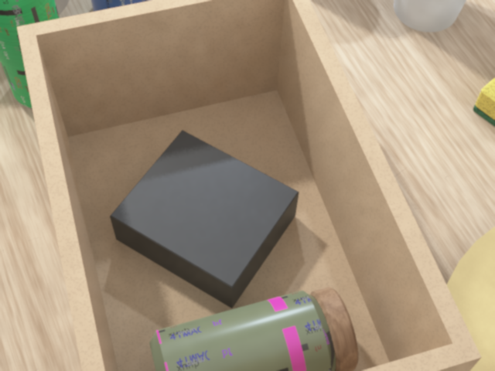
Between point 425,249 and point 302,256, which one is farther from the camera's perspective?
point 302,256

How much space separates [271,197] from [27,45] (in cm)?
19.6

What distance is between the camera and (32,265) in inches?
21.28

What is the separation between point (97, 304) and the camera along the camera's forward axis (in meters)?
0.445

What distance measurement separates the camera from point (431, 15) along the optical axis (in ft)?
2.136

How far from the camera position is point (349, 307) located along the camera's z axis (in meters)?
0.525

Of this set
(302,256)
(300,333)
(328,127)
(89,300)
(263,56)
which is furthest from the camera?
(263,56)

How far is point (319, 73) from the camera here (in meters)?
0.504

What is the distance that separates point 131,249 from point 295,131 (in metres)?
0.163

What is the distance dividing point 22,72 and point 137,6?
0.386ft

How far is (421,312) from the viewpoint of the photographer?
16.65 inches

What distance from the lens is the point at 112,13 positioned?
51.1 cm

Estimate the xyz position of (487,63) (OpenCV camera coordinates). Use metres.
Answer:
(0.212, -0.107, 0.653)

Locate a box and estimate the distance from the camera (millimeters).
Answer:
(205, 217), 519 millimeters

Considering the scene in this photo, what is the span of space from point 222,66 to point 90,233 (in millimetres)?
164

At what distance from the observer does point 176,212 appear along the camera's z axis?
521 mm

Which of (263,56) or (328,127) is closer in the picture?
(328,127)

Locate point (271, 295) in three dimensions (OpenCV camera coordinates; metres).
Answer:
(0.017, 0.079, 0.529)
